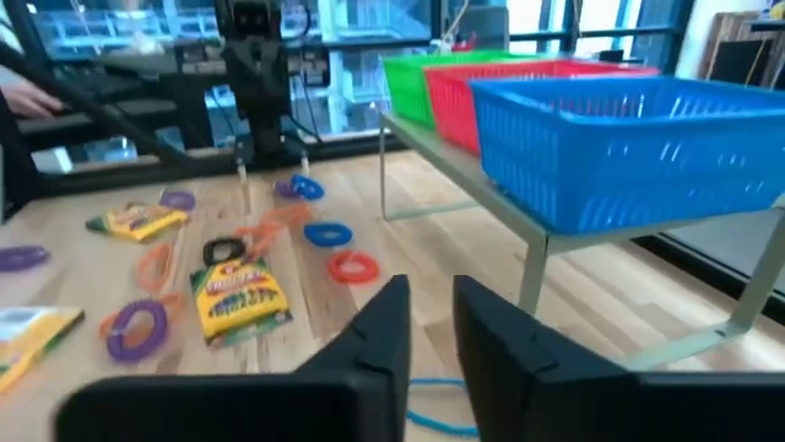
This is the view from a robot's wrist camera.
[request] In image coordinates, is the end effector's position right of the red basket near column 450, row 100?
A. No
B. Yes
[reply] A.
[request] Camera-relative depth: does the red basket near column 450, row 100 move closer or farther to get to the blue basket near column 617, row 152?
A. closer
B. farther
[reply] A.
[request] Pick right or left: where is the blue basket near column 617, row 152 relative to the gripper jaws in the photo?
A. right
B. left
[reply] A.
